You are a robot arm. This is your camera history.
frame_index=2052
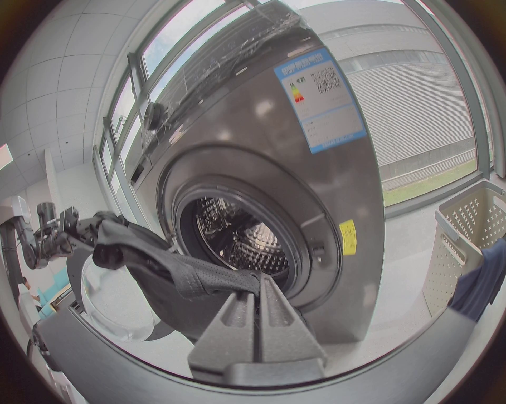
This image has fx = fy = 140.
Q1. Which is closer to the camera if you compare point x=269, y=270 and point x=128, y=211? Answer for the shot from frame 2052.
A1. point x=269, y=270

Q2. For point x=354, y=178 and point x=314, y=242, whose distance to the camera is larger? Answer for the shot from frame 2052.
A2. point x=314, y=242

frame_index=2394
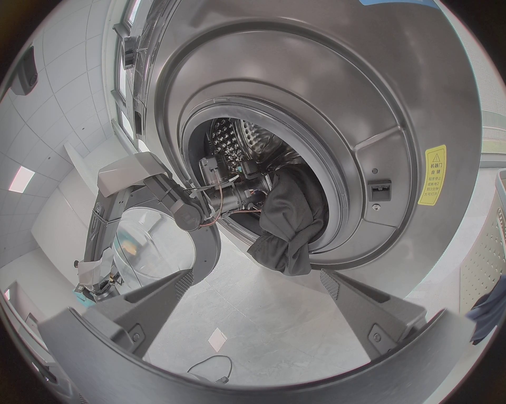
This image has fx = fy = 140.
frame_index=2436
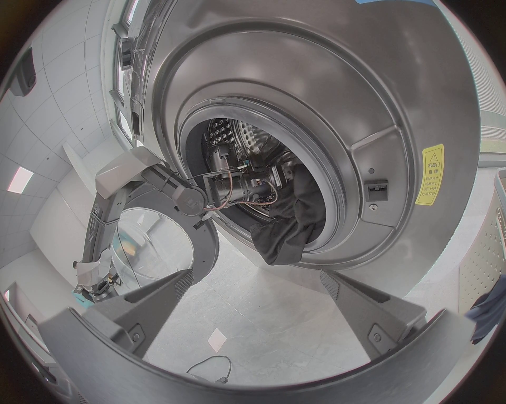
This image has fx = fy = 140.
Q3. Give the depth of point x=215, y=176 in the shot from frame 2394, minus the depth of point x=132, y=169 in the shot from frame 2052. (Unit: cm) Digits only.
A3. -8.1

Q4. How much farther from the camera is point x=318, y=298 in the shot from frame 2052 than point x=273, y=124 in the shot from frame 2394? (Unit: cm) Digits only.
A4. 11.7

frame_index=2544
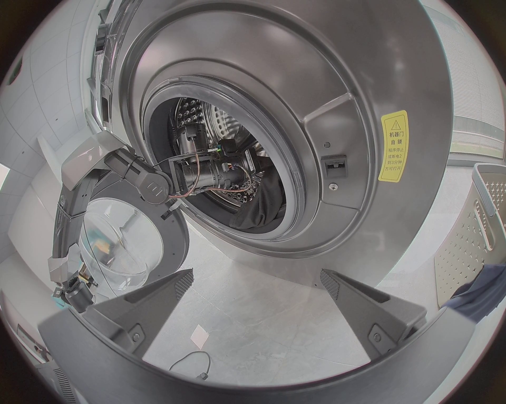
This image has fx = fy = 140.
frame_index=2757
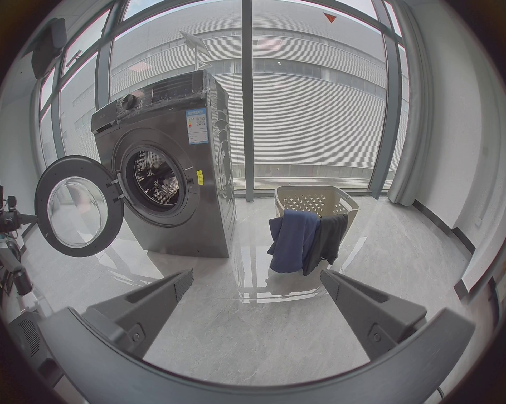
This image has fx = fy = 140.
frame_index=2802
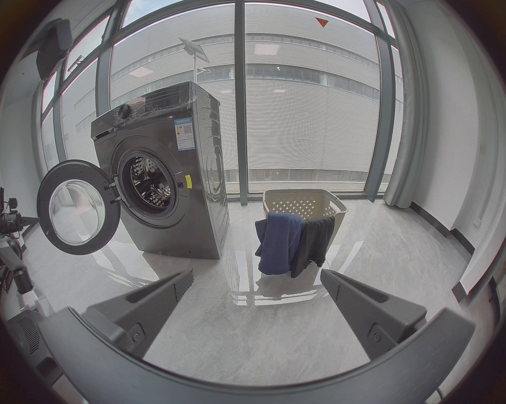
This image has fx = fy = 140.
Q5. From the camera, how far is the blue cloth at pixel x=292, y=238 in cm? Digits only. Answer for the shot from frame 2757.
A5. 50.2

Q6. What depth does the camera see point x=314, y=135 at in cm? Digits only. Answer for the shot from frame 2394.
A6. 10.1

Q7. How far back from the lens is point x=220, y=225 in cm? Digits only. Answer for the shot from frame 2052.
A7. 65.0

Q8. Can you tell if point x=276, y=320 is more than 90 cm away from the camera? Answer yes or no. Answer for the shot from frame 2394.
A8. No.

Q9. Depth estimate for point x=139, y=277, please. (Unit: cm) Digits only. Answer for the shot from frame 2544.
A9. 35.6

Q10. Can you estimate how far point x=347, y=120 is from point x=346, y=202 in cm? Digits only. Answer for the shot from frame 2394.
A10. 8.1

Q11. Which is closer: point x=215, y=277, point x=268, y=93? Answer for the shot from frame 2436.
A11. point x=268, y=93

